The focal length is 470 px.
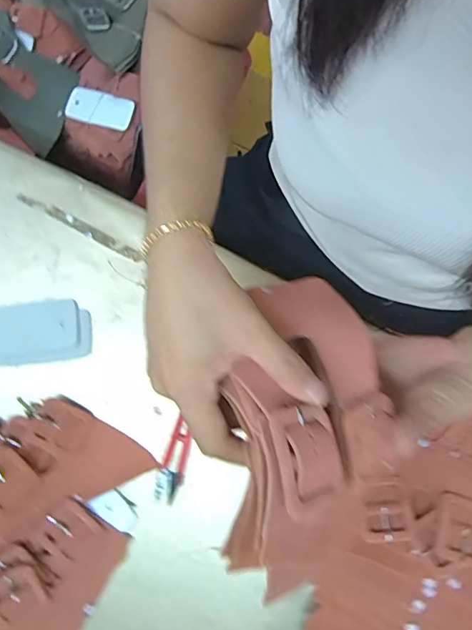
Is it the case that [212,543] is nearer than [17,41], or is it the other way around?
[212,543]

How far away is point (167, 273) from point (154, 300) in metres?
0.021

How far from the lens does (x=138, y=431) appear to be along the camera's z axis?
47.1 cm

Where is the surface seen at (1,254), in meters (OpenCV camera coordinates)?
(-0.246, -0.063, 0.484)

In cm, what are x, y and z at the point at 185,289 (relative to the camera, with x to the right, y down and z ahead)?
(-2.8, -1.4, 26.0)

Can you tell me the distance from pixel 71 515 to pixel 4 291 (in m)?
0.232

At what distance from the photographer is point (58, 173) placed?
1.623 ft

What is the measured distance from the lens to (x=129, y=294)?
0.478 m

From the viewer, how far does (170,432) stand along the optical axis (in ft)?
1.533

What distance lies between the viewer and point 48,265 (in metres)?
0.483

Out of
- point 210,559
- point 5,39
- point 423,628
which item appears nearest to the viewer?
point 423,628

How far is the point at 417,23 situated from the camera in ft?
0.594

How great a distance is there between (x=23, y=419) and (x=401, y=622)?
0.381 meters

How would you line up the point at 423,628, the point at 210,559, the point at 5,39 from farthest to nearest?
1. the point at 5,39
2. the point at 210,559
3. the point at 423,628

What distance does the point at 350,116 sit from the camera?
0.734 ft

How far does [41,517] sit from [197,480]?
0.148m

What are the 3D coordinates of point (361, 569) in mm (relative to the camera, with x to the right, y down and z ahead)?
(109, 221, 418)

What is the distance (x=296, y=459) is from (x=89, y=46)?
73.7cm

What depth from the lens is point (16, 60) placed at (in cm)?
69.0

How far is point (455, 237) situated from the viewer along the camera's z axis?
24.7 centimetres

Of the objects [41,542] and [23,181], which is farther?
[23,181]

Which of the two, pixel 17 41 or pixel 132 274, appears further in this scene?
pixel 17 41

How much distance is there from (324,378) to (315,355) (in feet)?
0.052
